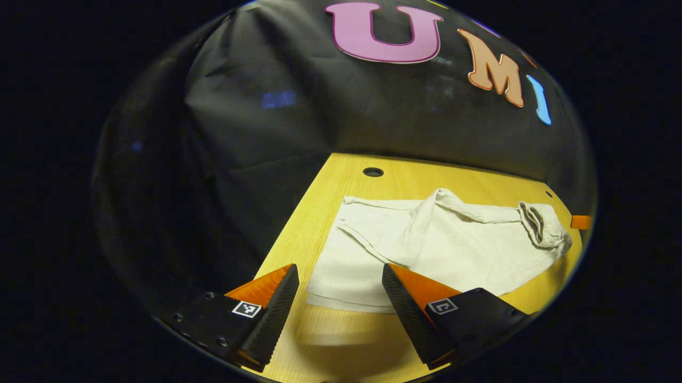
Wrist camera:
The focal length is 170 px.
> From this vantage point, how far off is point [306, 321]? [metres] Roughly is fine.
0.12
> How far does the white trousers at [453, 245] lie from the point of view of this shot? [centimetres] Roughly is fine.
20
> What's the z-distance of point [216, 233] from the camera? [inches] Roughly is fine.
18
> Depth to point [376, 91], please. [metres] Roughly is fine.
0.37
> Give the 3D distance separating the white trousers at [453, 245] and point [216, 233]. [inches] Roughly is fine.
26
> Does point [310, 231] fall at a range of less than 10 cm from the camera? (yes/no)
No
